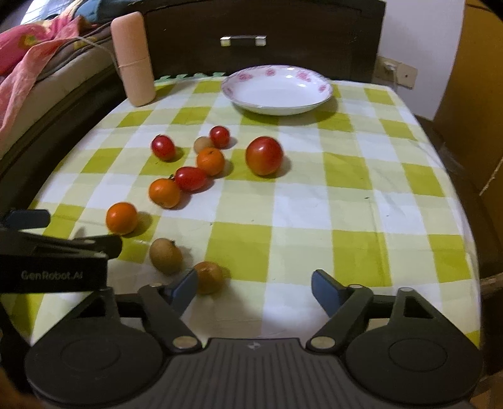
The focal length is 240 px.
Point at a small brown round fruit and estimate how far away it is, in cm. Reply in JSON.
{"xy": [210, 276], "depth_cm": 17.0}
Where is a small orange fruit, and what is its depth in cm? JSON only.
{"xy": [165, 192], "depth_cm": 21.5}
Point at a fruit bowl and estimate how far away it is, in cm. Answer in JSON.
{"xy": [269, 90], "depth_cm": 37.2}
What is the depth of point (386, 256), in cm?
19.2
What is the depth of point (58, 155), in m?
0.29
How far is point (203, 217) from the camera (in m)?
0.23
